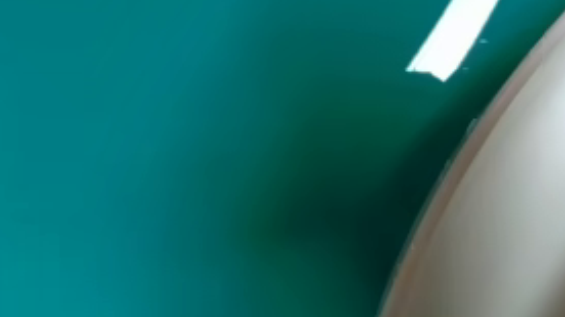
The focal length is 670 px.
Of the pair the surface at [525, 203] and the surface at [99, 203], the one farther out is the surface at [99, 203].
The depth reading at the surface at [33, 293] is 15.1 centimeters.
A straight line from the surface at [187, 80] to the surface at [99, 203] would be 3.3 centimeters long.
